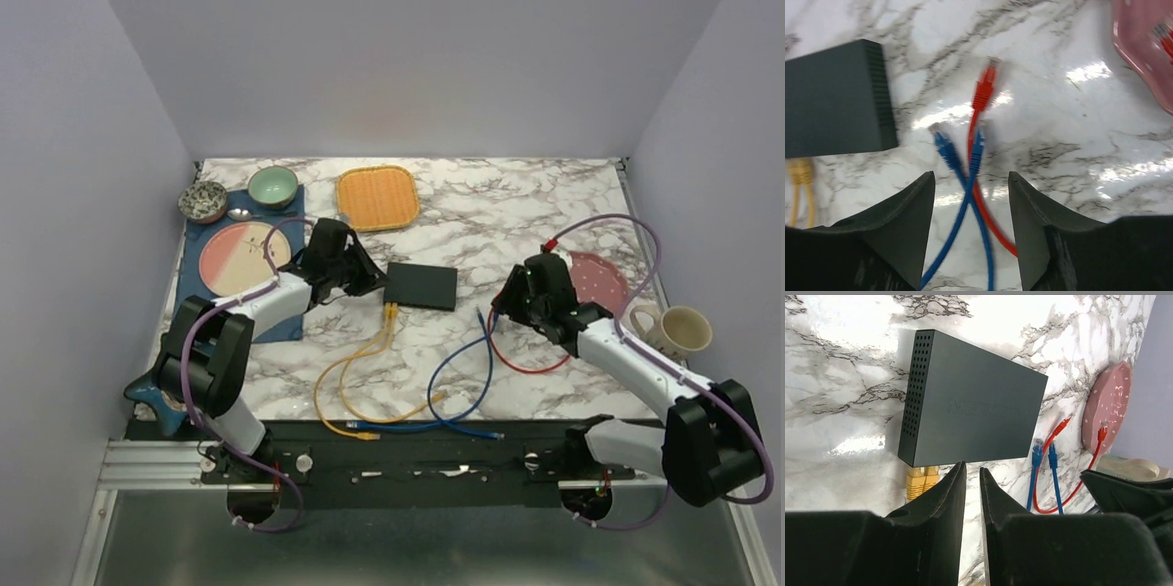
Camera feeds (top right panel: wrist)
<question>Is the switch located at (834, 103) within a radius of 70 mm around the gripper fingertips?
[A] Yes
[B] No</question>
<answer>[B]</answer>
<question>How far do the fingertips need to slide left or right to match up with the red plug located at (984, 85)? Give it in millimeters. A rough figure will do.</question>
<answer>right 9 mm</answer>
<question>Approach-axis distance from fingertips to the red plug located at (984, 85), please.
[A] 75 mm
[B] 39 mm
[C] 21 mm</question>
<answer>[A]</answer>
